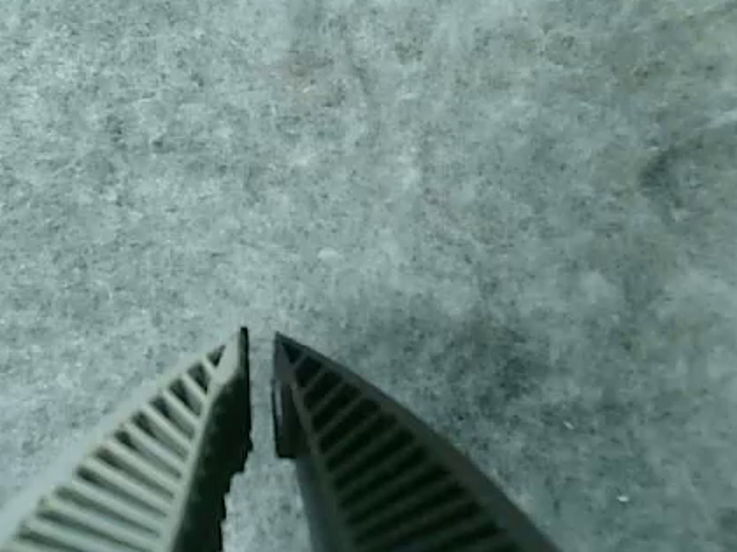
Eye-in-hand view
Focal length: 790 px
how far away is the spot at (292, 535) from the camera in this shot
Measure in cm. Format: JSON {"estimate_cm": 15.1}
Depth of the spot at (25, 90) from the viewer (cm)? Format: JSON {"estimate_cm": 16.7}
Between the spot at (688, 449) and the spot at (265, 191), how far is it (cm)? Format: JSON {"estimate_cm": 9.5}
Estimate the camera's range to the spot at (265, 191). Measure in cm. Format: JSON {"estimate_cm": 16.3}
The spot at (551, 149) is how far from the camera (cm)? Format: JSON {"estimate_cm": 16.3}
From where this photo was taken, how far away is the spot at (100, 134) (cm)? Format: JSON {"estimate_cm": 16.5}
